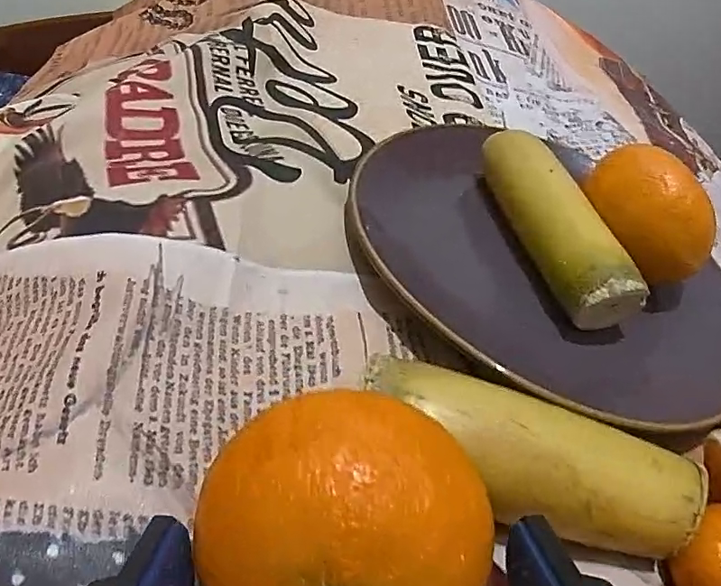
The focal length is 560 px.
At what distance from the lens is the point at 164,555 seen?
9.0 centimetres

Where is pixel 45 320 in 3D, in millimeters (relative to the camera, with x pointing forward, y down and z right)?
(157, 6, -100)

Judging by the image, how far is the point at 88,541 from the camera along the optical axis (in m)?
0.112

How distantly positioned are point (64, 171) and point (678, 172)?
0.872ft

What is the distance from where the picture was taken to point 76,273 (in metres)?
0.169

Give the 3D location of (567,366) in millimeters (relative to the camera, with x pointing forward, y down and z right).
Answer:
(192, 25, 76)

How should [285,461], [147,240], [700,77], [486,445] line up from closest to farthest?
[285,461], [486,445], [147,240], [700,77]

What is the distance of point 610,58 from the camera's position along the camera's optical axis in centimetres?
58.1

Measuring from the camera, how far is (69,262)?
17.1 cm

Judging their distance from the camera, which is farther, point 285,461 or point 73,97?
point 73,97

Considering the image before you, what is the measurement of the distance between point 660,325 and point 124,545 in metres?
0.225

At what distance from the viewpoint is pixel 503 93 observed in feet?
1.379

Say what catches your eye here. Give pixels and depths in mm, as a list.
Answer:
- matt cloth (62,360): 145 mm
- large orange (342,536): 87 mm

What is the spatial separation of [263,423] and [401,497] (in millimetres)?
30

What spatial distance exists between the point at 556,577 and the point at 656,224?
0.578ft

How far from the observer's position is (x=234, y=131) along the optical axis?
281 millimetres

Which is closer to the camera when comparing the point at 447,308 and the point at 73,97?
the point at 447,308

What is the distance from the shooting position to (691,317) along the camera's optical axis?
0.228 metres
